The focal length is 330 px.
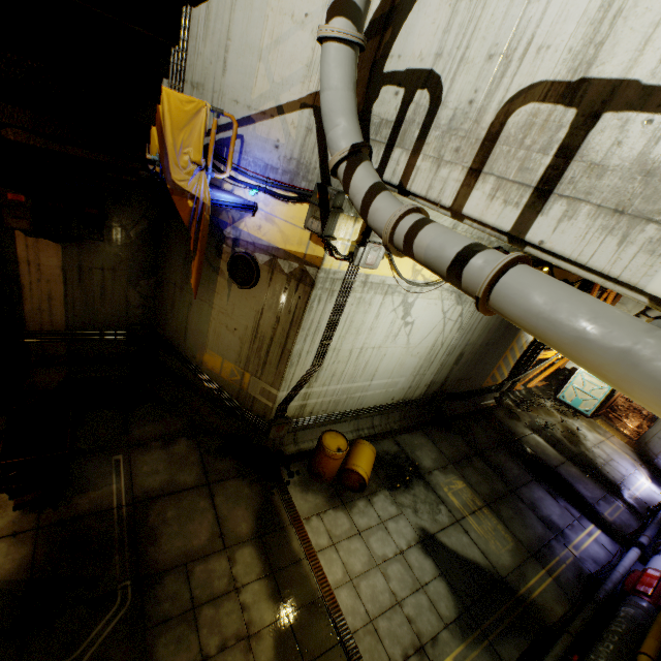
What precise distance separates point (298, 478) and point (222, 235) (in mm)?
6285

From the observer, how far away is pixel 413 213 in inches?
156

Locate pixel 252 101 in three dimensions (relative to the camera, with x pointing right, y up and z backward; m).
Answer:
(-1.43, 4.19, -6.06)

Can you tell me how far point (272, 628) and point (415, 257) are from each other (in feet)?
22.2

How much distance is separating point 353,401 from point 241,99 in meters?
7.83

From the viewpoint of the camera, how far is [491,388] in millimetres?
14672

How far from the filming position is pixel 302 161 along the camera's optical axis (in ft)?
19.8

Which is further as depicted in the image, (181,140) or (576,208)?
(181,140)

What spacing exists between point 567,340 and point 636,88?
6.90 feet

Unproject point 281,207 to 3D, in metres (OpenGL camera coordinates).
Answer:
(-0.96, 2.43, -6.50)

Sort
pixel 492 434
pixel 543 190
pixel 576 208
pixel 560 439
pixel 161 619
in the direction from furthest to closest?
pixel 560 439
pixel 492 434
pixel 161 619
pixel 543 190
pixel 576 208

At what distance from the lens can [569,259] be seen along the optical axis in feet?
10.1

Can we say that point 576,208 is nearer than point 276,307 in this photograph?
Yes

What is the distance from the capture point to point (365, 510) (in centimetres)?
845

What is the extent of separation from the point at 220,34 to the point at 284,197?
2.98 meters

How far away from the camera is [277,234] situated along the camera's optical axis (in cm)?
673

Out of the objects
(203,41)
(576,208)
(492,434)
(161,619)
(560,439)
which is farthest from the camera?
(560,439)

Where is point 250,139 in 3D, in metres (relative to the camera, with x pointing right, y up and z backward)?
(-1.53, 3.64, -6.31)

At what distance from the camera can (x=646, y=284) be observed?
259cm

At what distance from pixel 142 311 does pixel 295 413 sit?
16.3ft

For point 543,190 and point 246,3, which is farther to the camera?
point 246,3

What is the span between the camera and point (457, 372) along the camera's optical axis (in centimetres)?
1230

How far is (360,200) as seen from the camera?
4.39 m
